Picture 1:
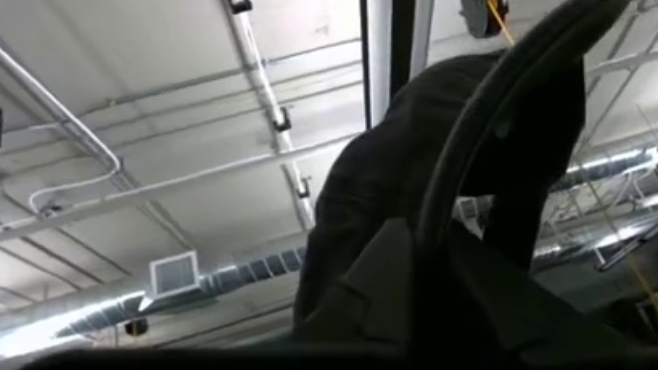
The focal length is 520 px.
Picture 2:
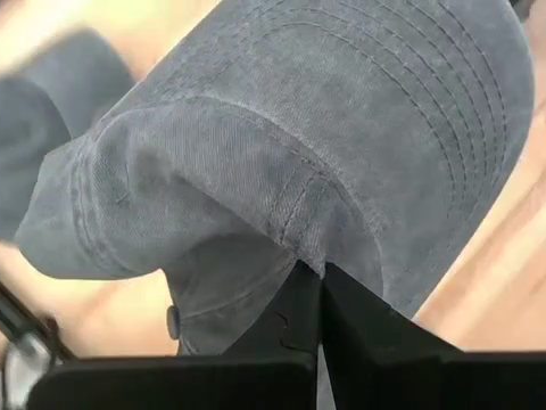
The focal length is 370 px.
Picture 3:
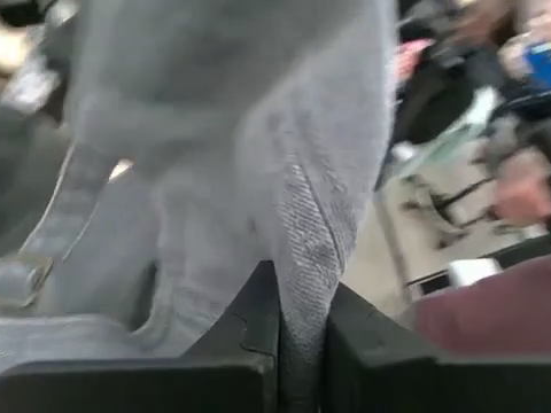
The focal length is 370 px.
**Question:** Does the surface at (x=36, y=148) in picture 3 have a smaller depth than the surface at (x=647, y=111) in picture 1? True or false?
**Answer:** true

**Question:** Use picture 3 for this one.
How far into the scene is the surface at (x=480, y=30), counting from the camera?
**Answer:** 1.46 m

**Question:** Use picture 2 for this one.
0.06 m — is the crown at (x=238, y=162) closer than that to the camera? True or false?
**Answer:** false

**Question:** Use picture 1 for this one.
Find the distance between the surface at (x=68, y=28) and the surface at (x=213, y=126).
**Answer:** 0.81 m

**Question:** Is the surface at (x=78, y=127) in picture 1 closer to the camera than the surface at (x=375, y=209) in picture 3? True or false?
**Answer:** true

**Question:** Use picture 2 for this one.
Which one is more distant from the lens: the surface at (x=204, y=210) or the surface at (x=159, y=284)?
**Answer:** the surface at (x=159, y=284)

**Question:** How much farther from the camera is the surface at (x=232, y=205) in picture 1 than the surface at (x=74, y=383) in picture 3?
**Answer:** 3.20 m

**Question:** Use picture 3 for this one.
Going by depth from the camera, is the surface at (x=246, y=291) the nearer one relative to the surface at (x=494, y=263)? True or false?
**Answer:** true

